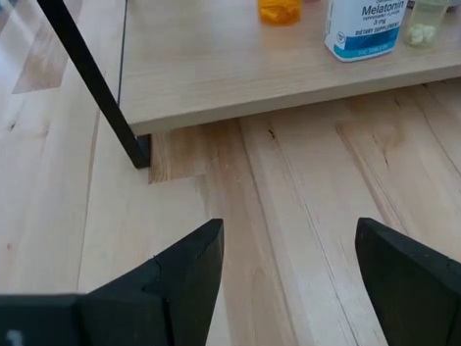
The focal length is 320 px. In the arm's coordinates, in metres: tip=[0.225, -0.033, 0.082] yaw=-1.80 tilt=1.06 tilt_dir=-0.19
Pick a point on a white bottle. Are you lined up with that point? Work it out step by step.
White bottle: pixel (363, 24)
Where the gripper would land, going straight down: (294, 317)
Error right in the image ≈ 0.054 m
Error up in the image ≈ 0.165 m
Image right, in the arm's axes = (cos(yaw), sin(yaw)) = (cos(-1.80), sin(-1.80)) = (-0.227, -0.974)
Image up, in the arm's axes = (-sin(yaw), cos(yaw)) = (0.974, -0.227)
Move = error right · image right + error up · image up = 0.054 · (-0.227, -0.974) + 0.165 · (0.974, -0.227) = (0.148, -0.090) m
Target = tip + move = (0.225, -0.033) + (0.148, -0.090) = (0.373, -0.123) m
Length of the move = √(0.148² + (-0.090)²) = 0.173 m
Lined up (within 0.02 m)? 0.173 ≥ 0.02, so no
